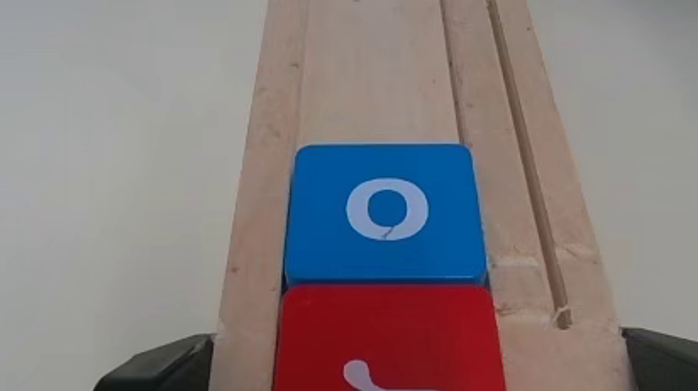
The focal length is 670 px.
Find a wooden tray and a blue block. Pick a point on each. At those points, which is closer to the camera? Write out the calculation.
Wooden tray: pixel (400, 38), depth: about 15.3 cm
Blue block: pixel (382, 214), depth: about 10.9 cm
Depths: 10.9 < 15.3
Closer to the camera: blue block
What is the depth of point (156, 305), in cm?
11.5
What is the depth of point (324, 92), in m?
0.14
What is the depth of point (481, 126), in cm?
13.1
